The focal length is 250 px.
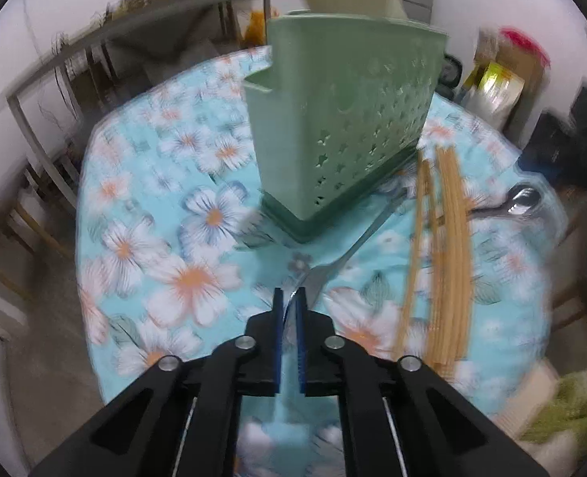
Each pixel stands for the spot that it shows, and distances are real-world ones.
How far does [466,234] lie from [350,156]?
0.12m

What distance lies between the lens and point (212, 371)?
0.07 metres

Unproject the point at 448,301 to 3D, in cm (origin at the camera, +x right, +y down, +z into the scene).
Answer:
(10.5, 4.3, 13.9)

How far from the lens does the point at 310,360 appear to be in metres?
0.07

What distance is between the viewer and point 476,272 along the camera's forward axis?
0.500 ft

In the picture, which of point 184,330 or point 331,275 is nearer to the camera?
point 184,330

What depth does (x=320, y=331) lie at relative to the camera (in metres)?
0.09

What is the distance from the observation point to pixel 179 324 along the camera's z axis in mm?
137

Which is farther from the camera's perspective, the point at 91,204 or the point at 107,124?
the point at 107,124

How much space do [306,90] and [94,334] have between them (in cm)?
21.3

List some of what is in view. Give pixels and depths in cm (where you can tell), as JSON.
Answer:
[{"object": "metal fork", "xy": [352, 249], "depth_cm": 16.8}, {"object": "green perforated utensil holder", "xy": [340, 133], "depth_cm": 12.3}, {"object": "metal spoon", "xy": [524, 203]}, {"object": "flowered tablecloth", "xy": [160, 205], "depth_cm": 19.5}]

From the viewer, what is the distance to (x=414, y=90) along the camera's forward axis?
0.15 metres

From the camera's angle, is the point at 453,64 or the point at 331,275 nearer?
the point at 331,275

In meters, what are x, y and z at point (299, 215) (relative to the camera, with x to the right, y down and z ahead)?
(0.004, -0.015, 0.159)

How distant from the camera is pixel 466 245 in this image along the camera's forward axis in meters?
0.16

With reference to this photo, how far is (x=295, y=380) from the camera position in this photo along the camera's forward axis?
0.12 meters

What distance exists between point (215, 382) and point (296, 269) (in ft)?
0.35

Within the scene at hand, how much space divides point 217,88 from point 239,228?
295mm
